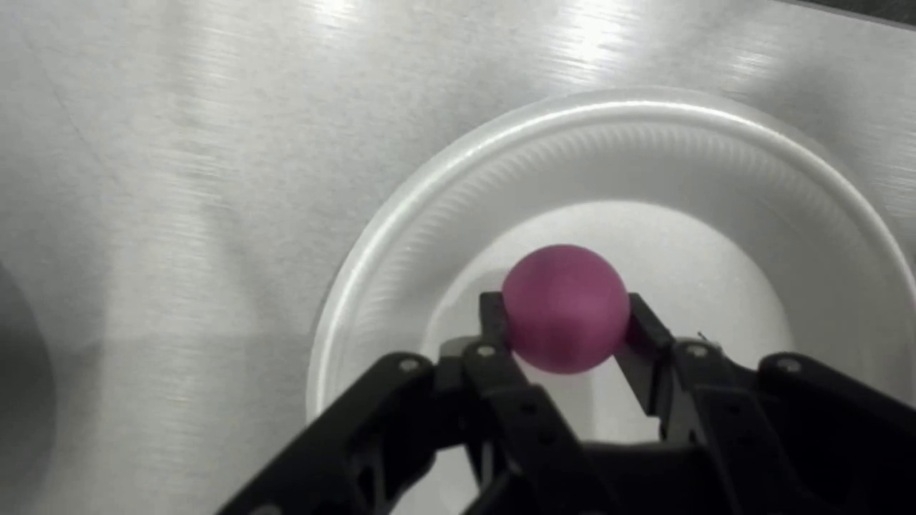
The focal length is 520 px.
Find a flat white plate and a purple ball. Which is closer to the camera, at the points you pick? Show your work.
Flat white plate: pixel (665, 104), depth ≈ 17.6 cm
Purple ball: pixel (566, 307), depth ≈ 14.6 cm
Depths: 14.6 < 17.6
Closer: purple ball
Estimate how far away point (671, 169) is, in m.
0.192
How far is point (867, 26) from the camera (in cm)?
19.9
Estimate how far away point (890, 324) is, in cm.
19.8
